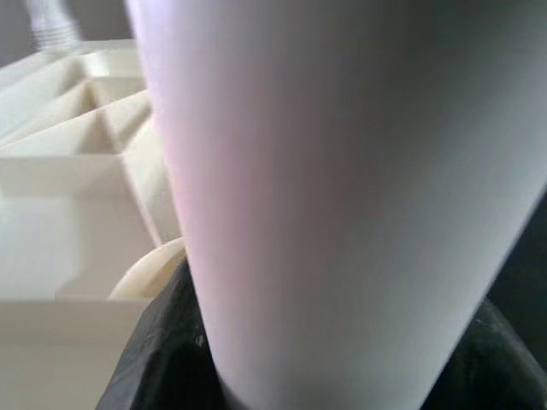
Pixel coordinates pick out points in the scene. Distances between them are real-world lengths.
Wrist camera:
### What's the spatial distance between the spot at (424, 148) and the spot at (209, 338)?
1.9 inches.

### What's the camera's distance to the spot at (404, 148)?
1.7 inches.

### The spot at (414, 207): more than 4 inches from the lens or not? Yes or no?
No.

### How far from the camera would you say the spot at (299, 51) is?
1.5 inches.

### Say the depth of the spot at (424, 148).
1.7 inches.

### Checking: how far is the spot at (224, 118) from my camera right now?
1.8 inches.

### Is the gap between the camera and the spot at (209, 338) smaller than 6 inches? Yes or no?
Yes.

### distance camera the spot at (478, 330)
2.4 inches.

